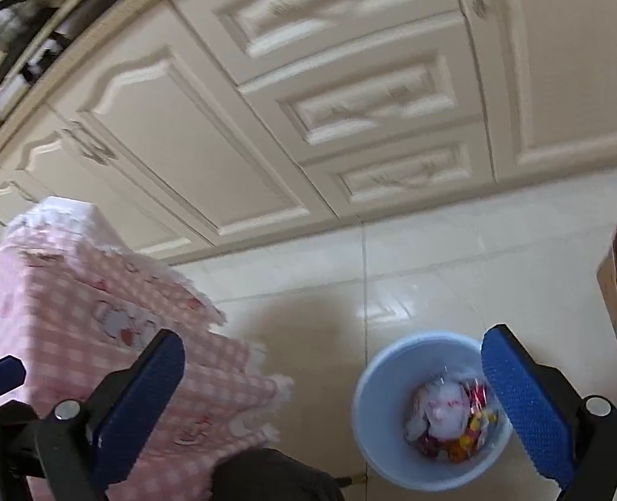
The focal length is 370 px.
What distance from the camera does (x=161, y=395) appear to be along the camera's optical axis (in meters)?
0.097

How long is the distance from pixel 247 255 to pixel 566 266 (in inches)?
35.71

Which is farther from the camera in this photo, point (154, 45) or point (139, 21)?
point (154, 45)

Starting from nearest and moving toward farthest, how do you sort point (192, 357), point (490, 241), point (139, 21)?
point (192, 357), point (139, 21), point (490, 241)

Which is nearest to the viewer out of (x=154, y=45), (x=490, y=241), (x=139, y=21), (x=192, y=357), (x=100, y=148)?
(x=192, y=357)

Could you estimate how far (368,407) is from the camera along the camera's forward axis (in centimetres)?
56.6

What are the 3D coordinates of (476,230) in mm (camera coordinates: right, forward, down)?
(414, 858, -46)

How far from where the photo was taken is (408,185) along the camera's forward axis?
32.72 inches

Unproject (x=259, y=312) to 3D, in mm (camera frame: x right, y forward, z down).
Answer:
(-142, 1051, 177)

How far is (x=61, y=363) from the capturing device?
0.798 feet

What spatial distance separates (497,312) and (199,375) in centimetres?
65.6

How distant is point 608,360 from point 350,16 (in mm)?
824

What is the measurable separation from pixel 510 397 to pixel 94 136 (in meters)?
0.880

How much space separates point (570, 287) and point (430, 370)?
0.378 meters

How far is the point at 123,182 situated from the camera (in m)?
0.866

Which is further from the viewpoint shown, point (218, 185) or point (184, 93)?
point (218, 185)

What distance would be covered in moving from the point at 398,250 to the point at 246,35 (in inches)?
24.98

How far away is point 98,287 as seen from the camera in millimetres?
450

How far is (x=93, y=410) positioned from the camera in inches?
2.89

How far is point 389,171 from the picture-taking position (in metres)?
0.790

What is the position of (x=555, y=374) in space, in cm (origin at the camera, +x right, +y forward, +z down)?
(6.5, 8.0, 3.5)

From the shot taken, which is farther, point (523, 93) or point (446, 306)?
point (446, 306)

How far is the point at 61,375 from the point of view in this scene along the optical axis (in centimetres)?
23.4
